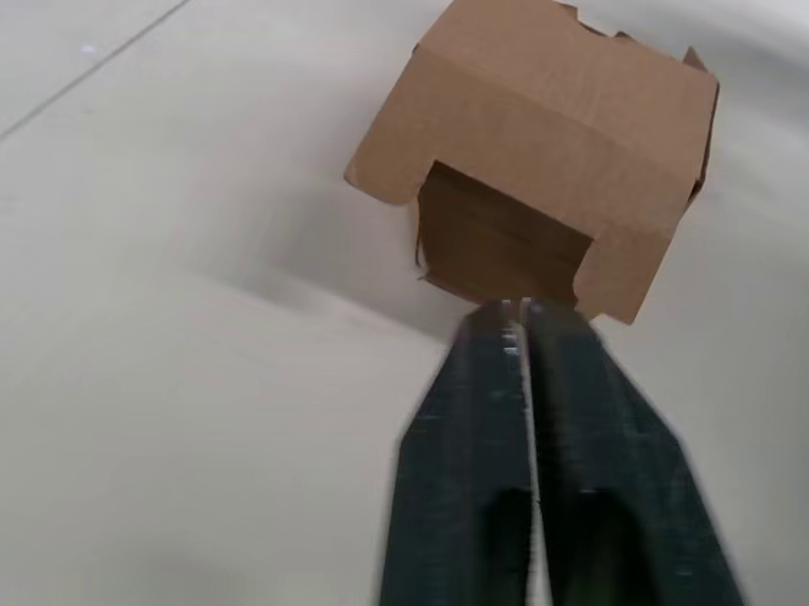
The true width of the box located at (540, 139) is 10 centimetres.
